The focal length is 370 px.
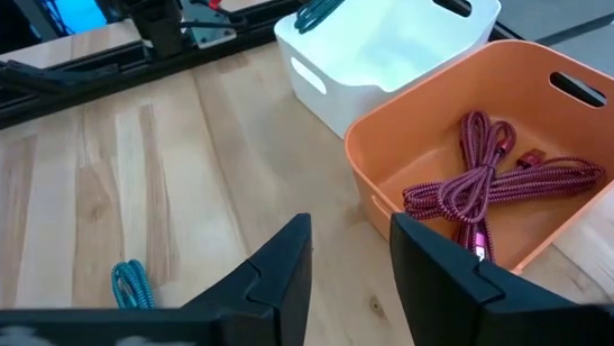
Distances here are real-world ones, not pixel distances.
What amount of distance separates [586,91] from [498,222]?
15.5cm

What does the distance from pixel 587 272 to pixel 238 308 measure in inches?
11.52

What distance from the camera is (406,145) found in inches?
12.34

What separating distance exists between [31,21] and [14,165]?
1221mm

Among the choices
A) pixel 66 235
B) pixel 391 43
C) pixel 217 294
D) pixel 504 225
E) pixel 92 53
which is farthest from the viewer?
pixel 92 53

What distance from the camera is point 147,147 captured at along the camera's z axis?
394 millimetres

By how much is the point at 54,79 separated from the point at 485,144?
47.5 cm

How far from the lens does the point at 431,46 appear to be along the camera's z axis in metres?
0.42

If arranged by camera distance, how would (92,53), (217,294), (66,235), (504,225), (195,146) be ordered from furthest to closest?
(92,53) → (195,146) → (66,235) → (504,225) → (217,294)

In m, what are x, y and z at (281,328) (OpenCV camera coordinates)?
(-0.004, 0.026, 0.062)

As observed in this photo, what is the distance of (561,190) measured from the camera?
27.9 centimetres

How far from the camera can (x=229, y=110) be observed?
41.4 centimetres

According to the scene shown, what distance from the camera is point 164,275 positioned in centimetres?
29.7

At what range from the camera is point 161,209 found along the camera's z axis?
339mm

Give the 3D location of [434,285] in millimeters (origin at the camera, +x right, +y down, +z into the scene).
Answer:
(26, 23, 73)

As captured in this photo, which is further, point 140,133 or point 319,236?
point 140,133

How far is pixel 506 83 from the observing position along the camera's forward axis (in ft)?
1.06

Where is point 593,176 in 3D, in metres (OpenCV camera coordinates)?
(0.226, 0.003, 0.274)

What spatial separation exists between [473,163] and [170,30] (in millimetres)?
369

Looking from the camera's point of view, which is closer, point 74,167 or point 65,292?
point 65,292

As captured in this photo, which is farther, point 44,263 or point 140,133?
point 140,133

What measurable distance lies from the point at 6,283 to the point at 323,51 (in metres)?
0.36

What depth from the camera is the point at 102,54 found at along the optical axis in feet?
1.60
